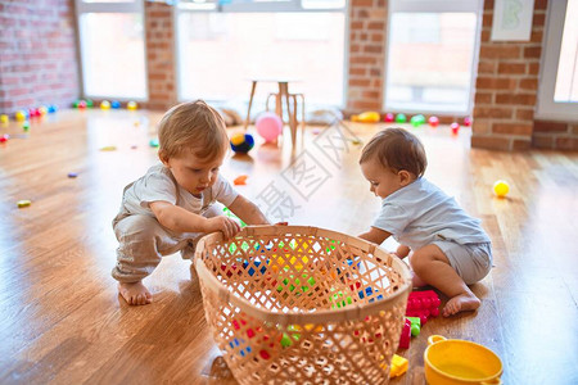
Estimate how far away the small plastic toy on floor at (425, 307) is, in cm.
123.8
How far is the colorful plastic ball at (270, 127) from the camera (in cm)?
341.8
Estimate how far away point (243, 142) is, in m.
3.039
